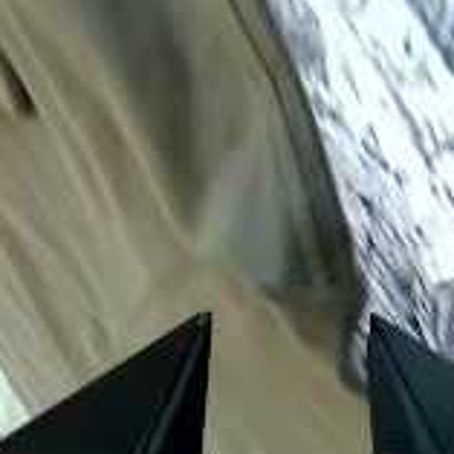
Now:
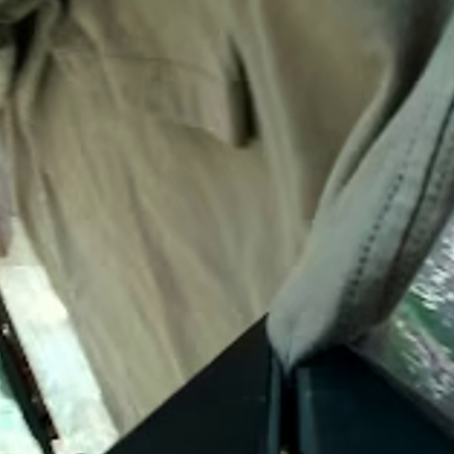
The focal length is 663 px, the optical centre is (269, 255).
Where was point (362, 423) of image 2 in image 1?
on the gripper
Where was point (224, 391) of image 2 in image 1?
on the gripper
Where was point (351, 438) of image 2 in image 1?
on the gripper
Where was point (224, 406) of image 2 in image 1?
on the gripper
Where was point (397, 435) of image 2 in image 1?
on the gripper
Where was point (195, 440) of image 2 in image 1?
on the gripper
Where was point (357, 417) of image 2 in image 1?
on the gripper
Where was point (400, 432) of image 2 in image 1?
on the gripper
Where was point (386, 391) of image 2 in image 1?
on the gripper
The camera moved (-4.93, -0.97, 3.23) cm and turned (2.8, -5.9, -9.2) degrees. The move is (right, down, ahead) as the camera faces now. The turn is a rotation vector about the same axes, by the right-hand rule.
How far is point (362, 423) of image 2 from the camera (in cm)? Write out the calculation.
Match in image 1: it moves with the camera, so can't triangulate
Depth by eye ≈ 10.8 cm
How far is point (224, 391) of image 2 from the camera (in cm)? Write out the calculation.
Match in image 1: it moves with the camera, so can't triangulate
Depth by eye ≈ 11.7 cm
